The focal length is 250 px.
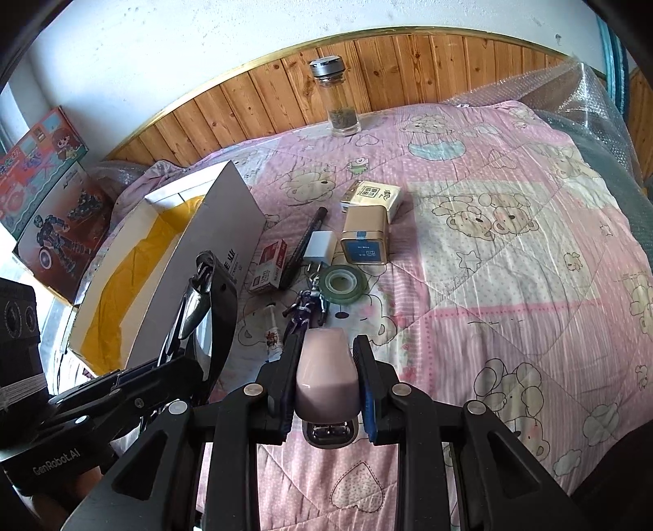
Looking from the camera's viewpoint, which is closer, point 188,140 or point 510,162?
point 510,162

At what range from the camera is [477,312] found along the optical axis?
0.217m

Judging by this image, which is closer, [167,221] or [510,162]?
[510,162]

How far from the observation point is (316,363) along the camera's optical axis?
93 mm

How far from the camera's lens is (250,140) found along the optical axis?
0.628 metres

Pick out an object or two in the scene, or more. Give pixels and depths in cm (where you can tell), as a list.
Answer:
- box (192, 262)
- toy carton (41, 194)
- pink stapler (327, 376): 8.6 cm

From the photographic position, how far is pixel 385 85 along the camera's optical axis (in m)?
0.480

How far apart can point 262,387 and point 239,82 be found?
702 mm

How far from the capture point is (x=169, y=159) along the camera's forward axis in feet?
2.183

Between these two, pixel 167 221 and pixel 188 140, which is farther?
pixel 188 140

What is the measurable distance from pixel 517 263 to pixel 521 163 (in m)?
0.234

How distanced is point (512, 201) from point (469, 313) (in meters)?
0.196

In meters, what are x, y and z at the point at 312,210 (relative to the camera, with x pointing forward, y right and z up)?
(0.369, -0.020, 0.099)

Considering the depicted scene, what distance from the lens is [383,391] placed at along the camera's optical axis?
0.077 m

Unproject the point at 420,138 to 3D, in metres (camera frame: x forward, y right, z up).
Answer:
(0.414, 0.185, 0.270)

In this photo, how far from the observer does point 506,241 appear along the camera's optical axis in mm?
248

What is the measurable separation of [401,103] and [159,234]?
0.641 meters

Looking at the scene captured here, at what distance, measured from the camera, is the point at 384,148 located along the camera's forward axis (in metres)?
0.419
